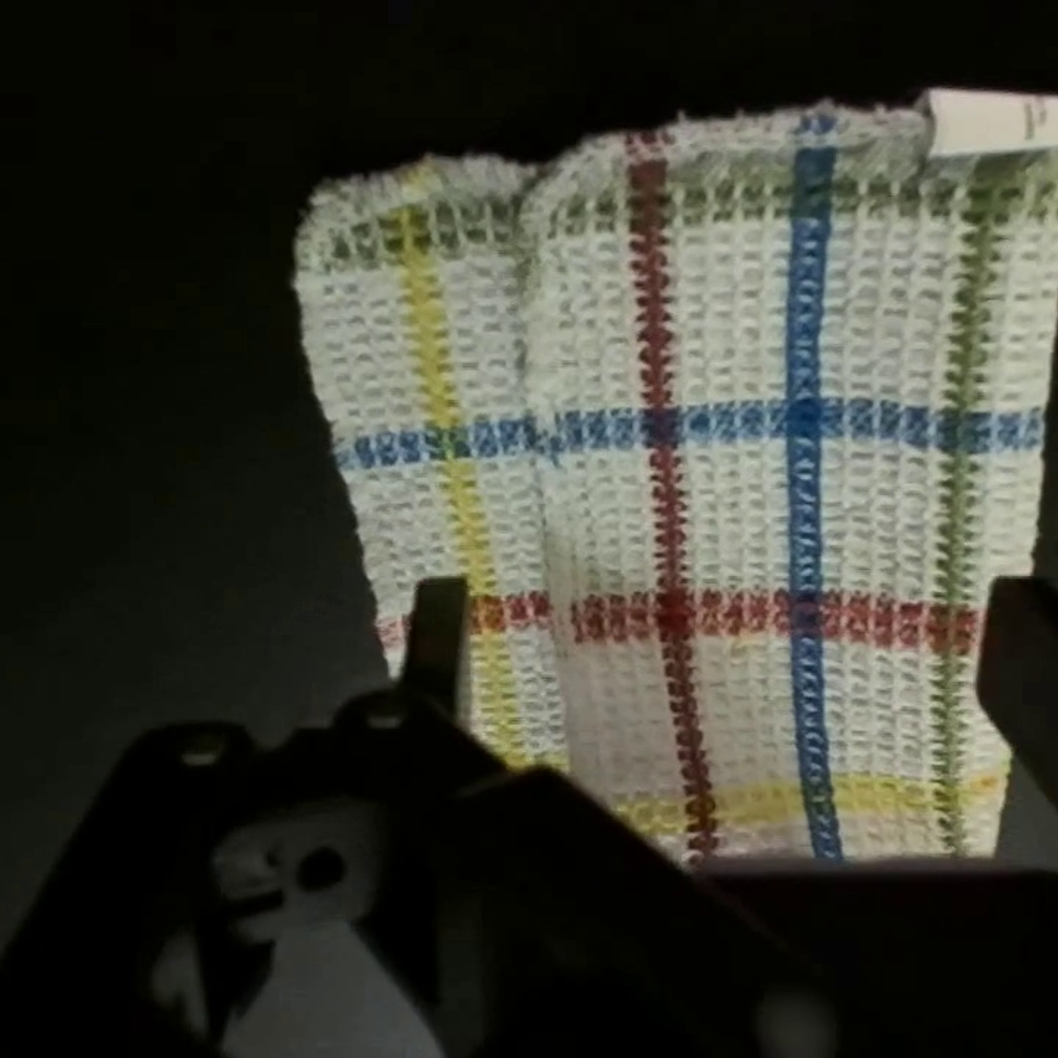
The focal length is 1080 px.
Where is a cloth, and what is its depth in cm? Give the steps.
Pixel: (682, 343)
Endpoints: (345, 478), (1040, 486)
Apparent size = sqrt((1040 - 345)^2 + (486 - 478)^2) = 695 px
True size: about 14.4 cm
Distance = focal length * true size / apparent size = 1080 * 14.4 / 695 = 22.4 cm
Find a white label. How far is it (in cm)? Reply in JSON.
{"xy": [989, 122], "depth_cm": 19.0}
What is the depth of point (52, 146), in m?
0.207
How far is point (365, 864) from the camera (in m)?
0.117
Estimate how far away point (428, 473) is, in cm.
23.2
